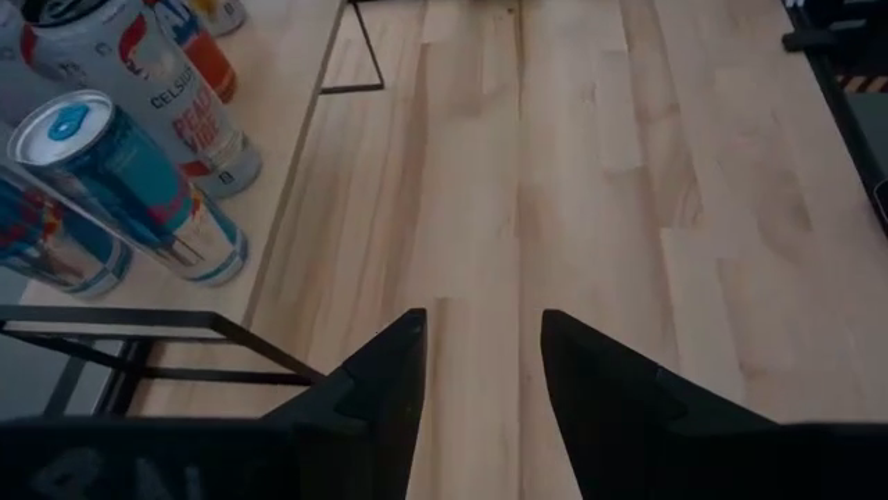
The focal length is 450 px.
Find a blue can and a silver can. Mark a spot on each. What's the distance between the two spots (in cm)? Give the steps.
Blue can: at (78, 145), depth ~ 21.2 cm
Silver can: at (103, 34), depth ~ 23.8 cm
Gap across the image ~ 6.6 cm
Depth gap = 23.8 - 21.2 = 2.6 cm
Distance = sqrt(gap across the image**2 + depth gap**2) = sqrt(6.6**2 + 2.6**2) = 7.1 cm
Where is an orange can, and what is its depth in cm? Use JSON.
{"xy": [181, 21], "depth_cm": 35.7}
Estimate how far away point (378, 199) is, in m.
0.522
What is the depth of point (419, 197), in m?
0.514
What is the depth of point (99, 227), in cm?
31.8
